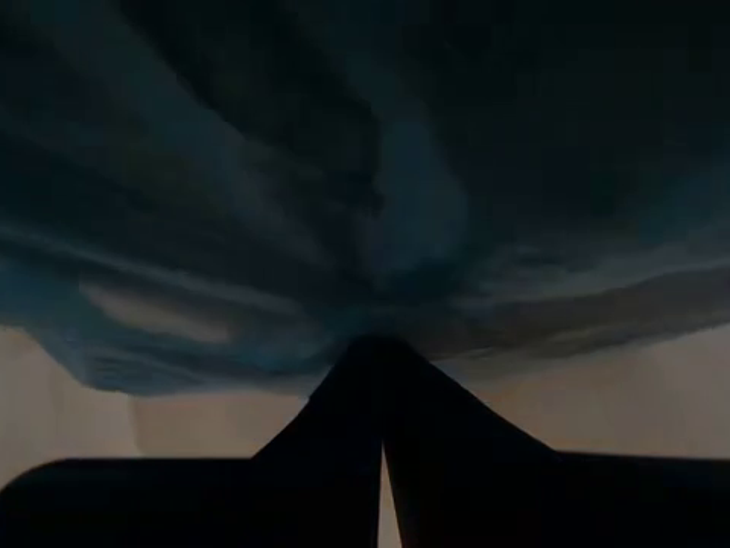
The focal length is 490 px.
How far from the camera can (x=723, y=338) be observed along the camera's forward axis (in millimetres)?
195

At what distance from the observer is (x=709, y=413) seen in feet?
0.618

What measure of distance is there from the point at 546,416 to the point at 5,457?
260mm

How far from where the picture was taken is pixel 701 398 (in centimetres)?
19.0

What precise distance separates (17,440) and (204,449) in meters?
0.107

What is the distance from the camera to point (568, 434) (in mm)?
196

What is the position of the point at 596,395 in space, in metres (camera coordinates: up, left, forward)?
(-0.047, -0.090, 0.197)

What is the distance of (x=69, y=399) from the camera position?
23.7cm

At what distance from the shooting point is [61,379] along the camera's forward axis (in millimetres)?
241

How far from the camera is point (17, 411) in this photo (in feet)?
0.787

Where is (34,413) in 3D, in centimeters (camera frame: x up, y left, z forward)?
(-7.2, 17.1, 23.8)

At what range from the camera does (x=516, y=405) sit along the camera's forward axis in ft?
0.661

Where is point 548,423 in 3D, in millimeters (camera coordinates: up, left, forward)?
(-59, -72, 198)

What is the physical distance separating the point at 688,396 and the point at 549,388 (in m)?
0.048

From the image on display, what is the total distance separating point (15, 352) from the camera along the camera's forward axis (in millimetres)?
252

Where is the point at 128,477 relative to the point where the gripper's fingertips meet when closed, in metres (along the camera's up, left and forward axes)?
(0.004, 0.019, -0.076)

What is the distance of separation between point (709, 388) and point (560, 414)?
5.3 centimetres

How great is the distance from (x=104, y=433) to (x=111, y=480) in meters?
0.231
